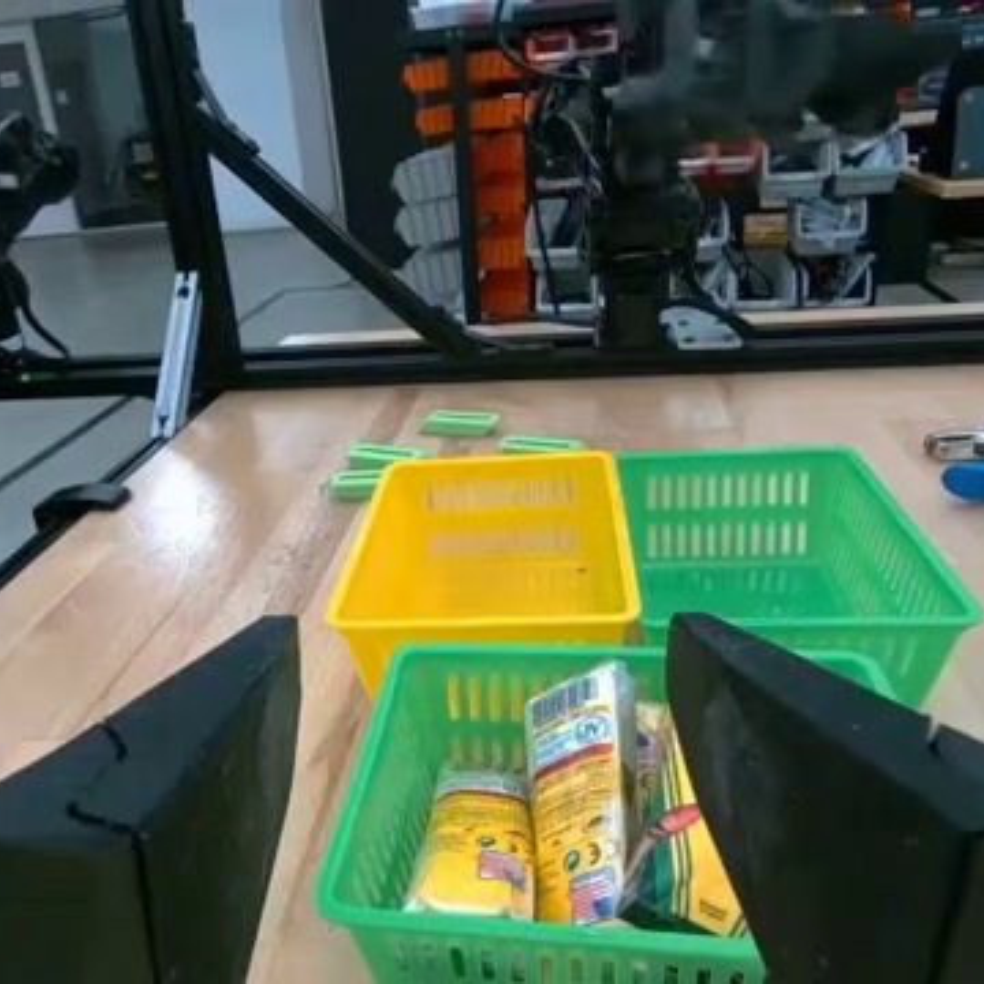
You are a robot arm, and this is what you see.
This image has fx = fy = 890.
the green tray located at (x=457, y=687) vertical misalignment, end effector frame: down 11 centimetres
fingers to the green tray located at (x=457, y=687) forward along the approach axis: 17 centimetres
